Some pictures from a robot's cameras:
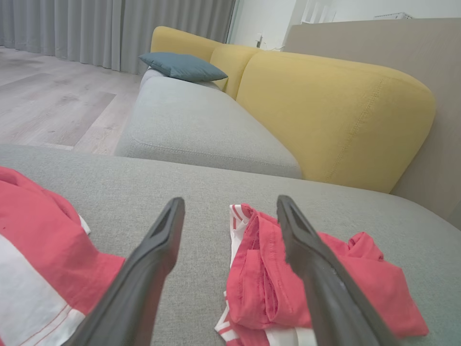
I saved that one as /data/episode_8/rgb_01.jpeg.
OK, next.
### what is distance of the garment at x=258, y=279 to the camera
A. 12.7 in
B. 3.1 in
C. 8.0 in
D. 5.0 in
C

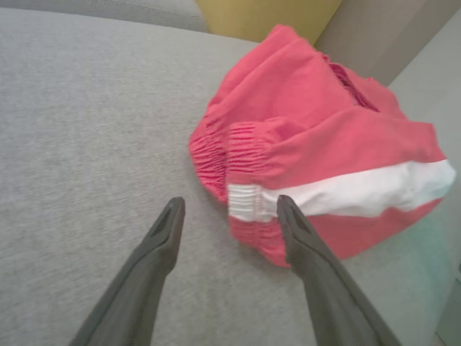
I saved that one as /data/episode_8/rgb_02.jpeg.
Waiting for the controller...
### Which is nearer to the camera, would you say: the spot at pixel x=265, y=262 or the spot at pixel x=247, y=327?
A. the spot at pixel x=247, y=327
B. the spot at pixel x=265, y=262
A

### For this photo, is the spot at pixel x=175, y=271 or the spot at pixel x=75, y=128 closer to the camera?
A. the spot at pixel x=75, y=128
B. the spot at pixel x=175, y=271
B

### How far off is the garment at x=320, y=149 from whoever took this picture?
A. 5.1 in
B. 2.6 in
A

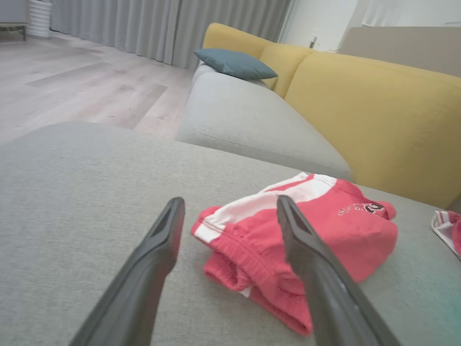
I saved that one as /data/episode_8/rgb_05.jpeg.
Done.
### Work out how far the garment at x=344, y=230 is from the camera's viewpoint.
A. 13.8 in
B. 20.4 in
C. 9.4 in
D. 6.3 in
C

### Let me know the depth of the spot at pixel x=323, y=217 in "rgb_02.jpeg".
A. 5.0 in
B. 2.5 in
A

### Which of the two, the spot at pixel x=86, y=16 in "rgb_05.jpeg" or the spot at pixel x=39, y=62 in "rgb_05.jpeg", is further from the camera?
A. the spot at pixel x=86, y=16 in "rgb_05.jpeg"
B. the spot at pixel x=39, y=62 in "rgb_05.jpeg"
A

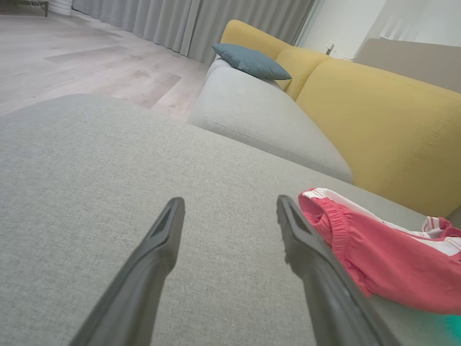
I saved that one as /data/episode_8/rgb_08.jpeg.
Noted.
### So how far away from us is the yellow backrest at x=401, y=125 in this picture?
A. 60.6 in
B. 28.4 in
B

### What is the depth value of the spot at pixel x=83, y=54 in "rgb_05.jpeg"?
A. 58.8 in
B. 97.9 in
B

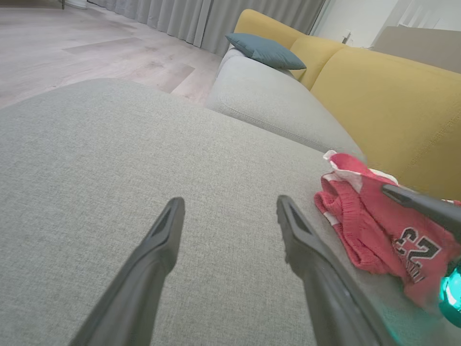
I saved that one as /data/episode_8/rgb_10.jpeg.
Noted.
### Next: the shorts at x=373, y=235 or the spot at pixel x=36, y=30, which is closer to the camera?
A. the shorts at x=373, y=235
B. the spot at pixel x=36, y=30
A

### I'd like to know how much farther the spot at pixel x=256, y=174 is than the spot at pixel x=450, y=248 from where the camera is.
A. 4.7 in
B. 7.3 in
A

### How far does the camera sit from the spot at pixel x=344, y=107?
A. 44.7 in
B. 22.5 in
A

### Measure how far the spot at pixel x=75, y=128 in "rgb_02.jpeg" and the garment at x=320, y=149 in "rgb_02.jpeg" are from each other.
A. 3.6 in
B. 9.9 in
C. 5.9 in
C

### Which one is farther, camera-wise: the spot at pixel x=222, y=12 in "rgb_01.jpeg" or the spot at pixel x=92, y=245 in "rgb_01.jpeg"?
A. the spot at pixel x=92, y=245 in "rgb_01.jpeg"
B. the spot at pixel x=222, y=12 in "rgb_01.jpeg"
B

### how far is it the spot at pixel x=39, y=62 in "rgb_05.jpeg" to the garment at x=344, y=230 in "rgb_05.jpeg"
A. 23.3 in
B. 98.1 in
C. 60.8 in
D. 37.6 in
B

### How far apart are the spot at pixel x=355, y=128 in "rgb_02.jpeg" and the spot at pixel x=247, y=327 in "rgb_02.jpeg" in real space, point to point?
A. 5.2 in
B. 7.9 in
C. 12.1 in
A

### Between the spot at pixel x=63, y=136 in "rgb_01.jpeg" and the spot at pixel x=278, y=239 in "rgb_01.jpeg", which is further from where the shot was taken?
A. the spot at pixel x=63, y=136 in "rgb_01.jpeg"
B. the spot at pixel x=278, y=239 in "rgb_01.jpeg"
A

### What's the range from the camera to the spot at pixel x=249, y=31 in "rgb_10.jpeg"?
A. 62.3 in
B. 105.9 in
B

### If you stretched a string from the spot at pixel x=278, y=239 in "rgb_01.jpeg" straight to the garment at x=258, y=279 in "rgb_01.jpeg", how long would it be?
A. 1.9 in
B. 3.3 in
A

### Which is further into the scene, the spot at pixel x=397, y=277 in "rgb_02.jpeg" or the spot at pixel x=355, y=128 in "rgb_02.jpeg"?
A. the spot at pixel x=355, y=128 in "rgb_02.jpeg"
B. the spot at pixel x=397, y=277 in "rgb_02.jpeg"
B

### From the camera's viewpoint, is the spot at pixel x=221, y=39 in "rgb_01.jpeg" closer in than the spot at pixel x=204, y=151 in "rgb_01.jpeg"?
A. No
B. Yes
A

